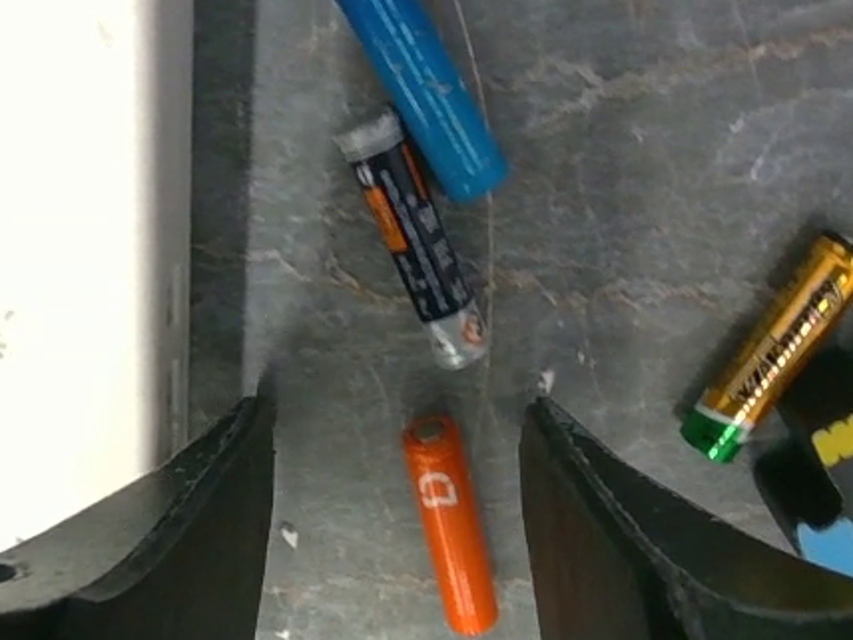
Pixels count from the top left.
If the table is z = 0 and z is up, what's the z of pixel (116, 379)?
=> 2.5 cm
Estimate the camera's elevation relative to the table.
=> 13.5 cm
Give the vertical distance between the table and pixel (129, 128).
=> 2.5 cm
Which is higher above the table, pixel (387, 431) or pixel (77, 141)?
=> pixel (77, 141)
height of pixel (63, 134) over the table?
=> 2.5 cm
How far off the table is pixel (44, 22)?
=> 2.5 cm
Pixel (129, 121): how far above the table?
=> 2.5 cm
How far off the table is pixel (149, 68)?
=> 2.4 cm
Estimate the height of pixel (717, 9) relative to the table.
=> 0.0 cm
